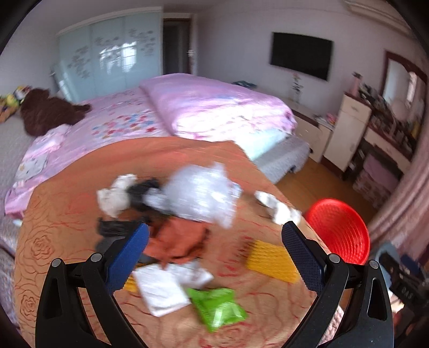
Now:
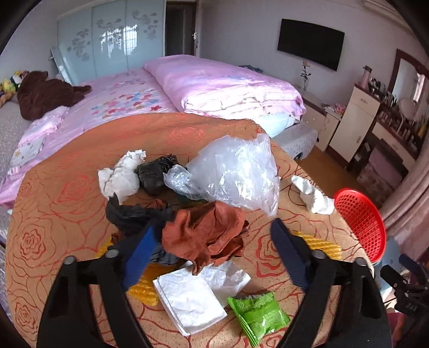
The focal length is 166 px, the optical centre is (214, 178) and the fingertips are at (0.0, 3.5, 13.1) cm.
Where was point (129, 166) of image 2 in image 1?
[122, 187]
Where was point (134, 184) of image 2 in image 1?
[127, 201]
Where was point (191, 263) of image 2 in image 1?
[160, 261]
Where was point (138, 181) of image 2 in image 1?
[130, 199]
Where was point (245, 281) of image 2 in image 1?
[208, 278]
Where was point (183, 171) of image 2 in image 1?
[157, 193]
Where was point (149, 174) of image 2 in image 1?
[136, 194]
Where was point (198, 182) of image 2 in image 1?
[170, 201]
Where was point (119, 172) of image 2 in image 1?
[114, 192]
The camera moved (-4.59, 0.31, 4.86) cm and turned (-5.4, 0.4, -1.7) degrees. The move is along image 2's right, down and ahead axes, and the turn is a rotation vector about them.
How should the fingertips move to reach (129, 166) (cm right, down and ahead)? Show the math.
Same point in image 1: (122, 187)
Lens distortion: too large to triangulate
Depth by eye ≈ 19.7 cm
Right of the camera ≈ -11.1 cm
Down from the camera ≈ -1.6 cm
Offset = (right, down, depth) − fingertips = (-11.1, -1.6, 19.7) − (0.0, 3.5, 13.1) = (-11.1, -5.1, 6.6) cm
Between the fingers? no
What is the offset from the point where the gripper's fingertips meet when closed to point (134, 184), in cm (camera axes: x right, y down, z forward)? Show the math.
Same point in image 1: (127, 201)
Lens distortion: too large to triangulate
Depth by eye ≈ 18.4 cm
Right of the camera ≈ -9.7 cm
Down from the camera ≈ 0.8 cm
Offset = (right, down, depth) − fingertips = (-9.7, 0.8, 18.4) − (0.0, 3.5, 13.1) = (-9.7, -2.7, 5.3) cm
Between the fingers? no
